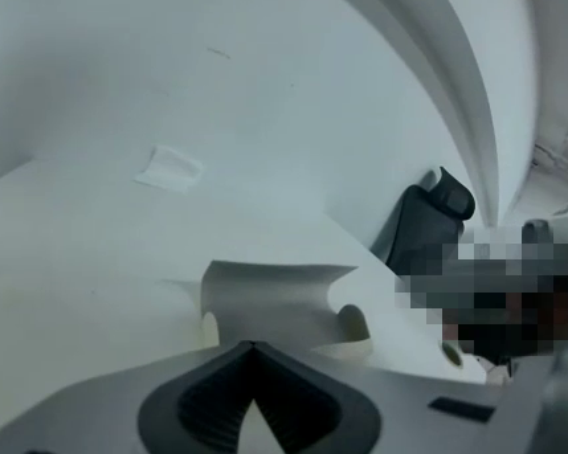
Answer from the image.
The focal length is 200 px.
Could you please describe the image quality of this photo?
Soft and slightly blurry, partly pixelated
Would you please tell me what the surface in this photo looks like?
It is a plain, smooth, pale surface.
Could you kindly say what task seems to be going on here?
Possibly handling a curled, pale sheet-like item
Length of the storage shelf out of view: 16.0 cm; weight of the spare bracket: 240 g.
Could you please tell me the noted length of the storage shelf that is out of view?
The storage shelf's noted length is 16.0 cm.
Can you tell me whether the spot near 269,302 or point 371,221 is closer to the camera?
the spot near 269,302
